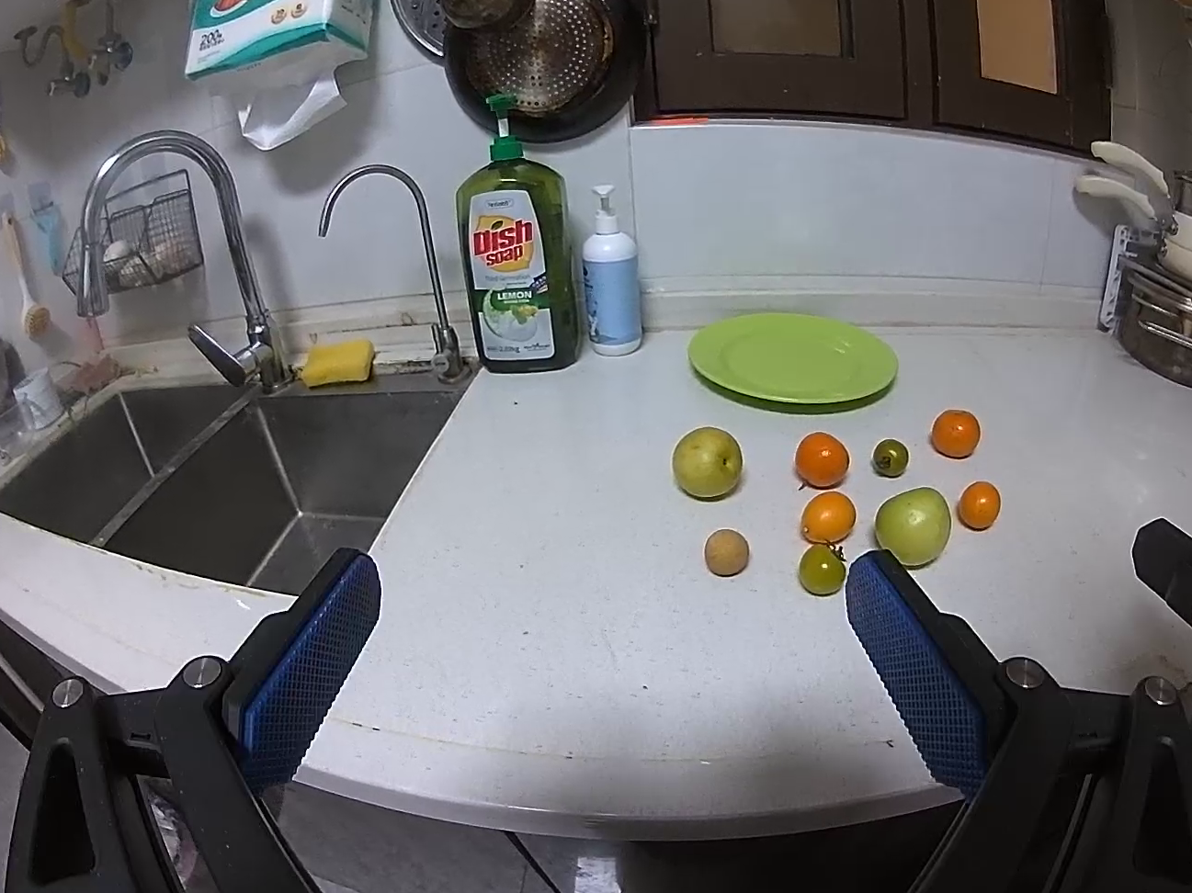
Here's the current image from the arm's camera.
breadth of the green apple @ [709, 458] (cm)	4.9
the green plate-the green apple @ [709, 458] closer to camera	green apple
